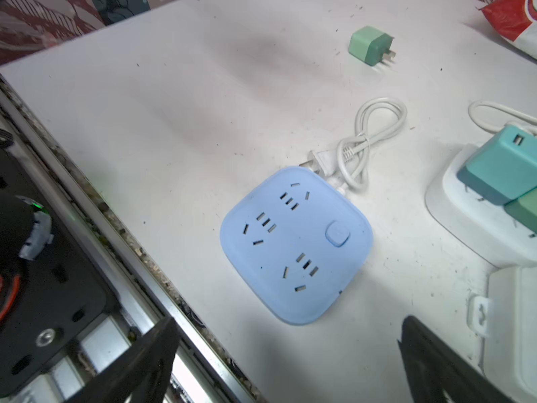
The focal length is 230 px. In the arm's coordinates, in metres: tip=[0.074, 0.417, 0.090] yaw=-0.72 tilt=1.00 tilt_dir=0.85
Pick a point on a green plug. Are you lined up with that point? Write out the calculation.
Green plug: at (369, 45)
Where the gripper would land if it went straight down: (287, 333)
Error right in the image ~ 0.116 m
Error up in the image ~ 0.323 m
Image right, in the arm's axes = (cos(yaw), sin(yaw)) = (cos(-0.72), sin(-0.72)) = (0.752, -0.659)
Image up, in the arm's axes = (-sin(yaw), cos(yaw)) = (0.659, 0.752)
Move = error right * image right + error up * image up = 0.116 * (0.752, -0.659) + 0.323 * (0.659, 0.752) = (0.300, 0.166) m
New position = tip + move = (0.074, 0.417) + (0.300, 0.166) = (0.374, 0.583) m
Distance to move = sqrt(0.300**2 + 0.166**2) = 0.343 m
Lined up (within 0.02 m)? 0.343 >= 0.02, so no
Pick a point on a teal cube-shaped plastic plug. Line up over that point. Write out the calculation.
Teal cube-shaped plastic plug: at (515, 161)
Where the gripper would land if it went straight down: (287, 333)
Error right in the image ~ 0.163 m
Error up in the image ~ 0.096 m
Image right, in the arm's axes = (cos(yaw), sin(yaw)) = (cos(-0.72), sin(-0.72)) = (0.752, -0.659)
Image up, in the arm's axes = (-sin(yaw), cos(yaw)) = (0.659, 0.752)
Move = error right * image right + error up * image up = 0.163 * (0.752, -0.659) + 0.096 * (0.659, 0.752) = (0.186, -0.035) m
New position = tip + move = (0.074, 0.417) + (0.186, -0.035) = (0.260, 0.382) m
Distance to move = sqrt(0.186**2 + (-0.035)**2) = 0.189 m
Lined up already (within 0.02 m)? 0.189 >= 0.02, so no
